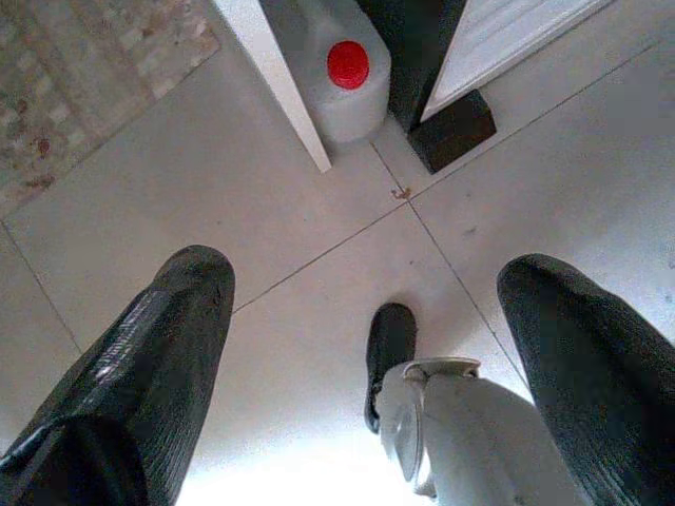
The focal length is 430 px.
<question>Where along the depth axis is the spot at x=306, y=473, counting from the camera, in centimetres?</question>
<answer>67</answer>
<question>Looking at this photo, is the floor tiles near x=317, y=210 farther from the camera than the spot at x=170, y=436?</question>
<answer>Yes.</answer>
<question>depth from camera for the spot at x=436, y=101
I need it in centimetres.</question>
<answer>55</answer>
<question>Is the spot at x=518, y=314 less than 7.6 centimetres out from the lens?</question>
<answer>No.</answer>
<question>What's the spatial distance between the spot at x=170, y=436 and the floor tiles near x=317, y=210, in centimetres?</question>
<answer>61</answer>
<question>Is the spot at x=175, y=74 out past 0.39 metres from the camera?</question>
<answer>Yes.</answer>
